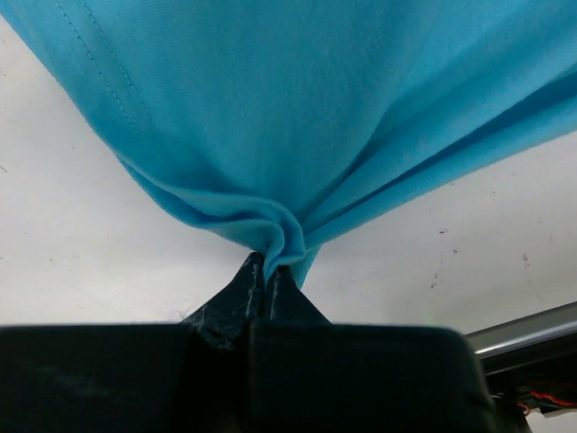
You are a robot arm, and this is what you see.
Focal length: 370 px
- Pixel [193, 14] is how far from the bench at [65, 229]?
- 0.104 m or so.
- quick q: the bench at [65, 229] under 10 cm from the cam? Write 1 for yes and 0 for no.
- 0
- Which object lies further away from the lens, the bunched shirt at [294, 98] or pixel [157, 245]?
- Pixel [157, 245] lies farther out.
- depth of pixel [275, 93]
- It's about 0.121 m away.
